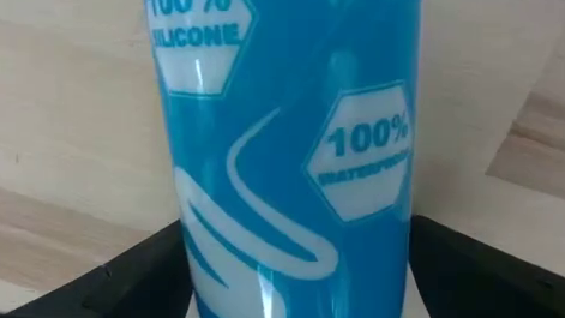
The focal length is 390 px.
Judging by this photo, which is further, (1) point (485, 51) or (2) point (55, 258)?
(2) point (55, 258)

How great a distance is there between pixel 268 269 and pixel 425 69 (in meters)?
0.058

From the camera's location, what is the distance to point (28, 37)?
0.313ft

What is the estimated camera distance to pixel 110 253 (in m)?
0.118

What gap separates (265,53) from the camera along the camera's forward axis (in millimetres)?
63

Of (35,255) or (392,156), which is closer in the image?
(392,156)

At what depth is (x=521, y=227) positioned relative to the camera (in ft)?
0.340

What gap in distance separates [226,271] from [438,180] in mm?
59

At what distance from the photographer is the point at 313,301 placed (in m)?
0.074

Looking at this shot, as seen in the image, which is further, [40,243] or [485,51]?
[40,243]

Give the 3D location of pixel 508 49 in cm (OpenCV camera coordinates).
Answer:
(5.0, -2.4, 8.8)

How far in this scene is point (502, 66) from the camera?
8.9cm

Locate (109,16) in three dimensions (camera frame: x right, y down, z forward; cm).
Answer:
(-4.2, -3.4, 9.2)

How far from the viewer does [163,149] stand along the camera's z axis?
10.4 cm

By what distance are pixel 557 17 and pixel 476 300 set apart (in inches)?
2.45

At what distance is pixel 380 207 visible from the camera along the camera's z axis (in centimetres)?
7.4

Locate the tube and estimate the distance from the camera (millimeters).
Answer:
[289,161], 67 millimeters

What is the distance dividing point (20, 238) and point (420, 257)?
120 mm
